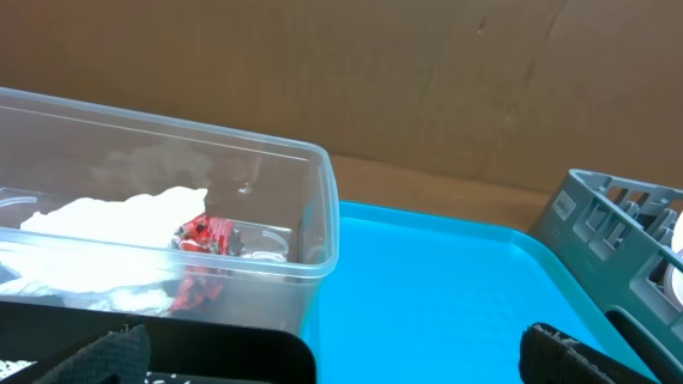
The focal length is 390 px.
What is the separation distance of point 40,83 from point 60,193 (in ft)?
0.99

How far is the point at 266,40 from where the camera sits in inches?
21.36

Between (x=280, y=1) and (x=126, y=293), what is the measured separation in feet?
1.37

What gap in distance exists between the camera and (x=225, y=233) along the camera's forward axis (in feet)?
1.07

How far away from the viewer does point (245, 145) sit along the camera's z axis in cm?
36.5

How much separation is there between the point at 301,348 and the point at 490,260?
0.960 feet

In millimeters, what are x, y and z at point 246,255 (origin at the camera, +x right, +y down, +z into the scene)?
(-90, 60, 364)

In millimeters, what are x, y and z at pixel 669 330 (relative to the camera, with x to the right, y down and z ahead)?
(283, 120, 333)

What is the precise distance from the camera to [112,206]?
311 mm

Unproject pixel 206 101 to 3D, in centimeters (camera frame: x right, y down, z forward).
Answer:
(-20.2, -13.6, 58.4)

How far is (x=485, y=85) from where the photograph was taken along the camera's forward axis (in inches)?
23.05

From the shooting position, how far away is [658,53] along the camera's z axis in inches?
22.48

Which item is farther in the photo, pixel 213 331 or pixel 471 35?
pixel 471 35

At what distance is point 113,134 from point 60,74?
1.014ft

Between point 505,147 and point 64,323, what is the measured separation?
618mm

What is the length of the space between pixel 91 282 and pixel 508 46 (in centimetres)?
57.2

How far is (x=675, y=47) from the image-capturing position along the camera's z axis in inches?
22.36

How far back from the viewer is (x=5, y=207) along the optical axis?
1.135 ft

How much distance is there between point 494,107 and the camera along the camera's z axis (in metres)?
0.60

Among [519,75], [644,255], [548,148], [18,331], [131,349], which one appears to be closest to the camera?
[131,349]

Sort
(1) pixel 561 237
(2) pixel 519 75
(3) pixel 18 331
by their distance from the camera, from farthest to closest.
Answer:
(2) pixel 519 75 → (1) pixel 561 237 → (3) pixel 18 331

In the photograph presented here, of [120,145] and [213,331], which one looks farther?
[120,145]

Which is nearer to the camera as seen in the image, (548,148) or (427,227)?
(427,227)
